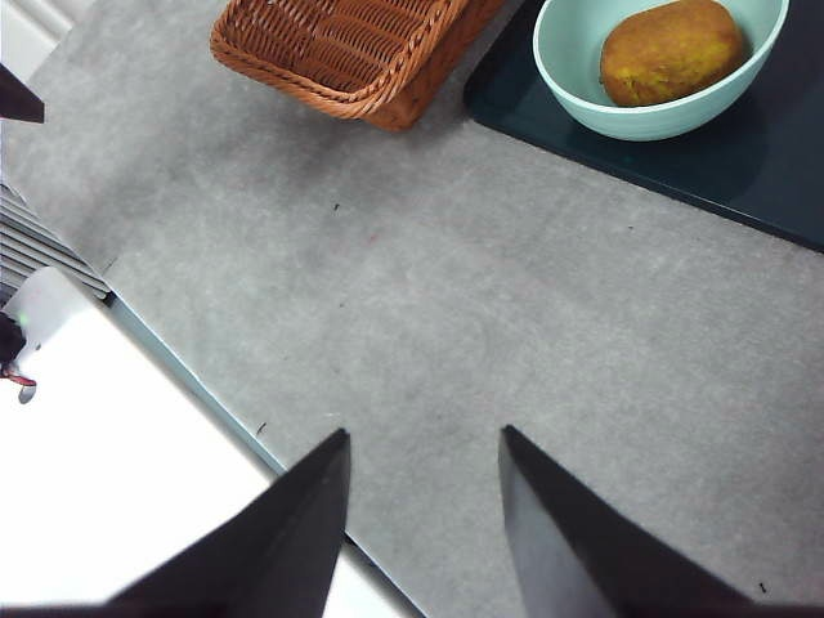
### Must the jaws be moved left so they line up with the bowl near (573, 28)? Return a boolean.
False

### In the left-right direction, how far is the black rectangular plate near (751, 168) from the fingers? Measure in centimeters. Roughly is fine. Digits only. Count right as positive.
+17

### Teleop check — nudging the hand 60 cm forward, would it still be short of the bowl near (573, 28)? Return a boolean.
False

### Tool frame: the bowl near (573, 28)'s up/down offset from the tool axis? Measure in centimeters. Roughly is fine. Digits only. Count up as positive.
+10

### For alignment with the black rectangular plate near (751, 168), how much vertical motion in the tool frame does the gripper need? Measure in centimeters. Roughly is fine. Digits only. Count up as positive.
+3

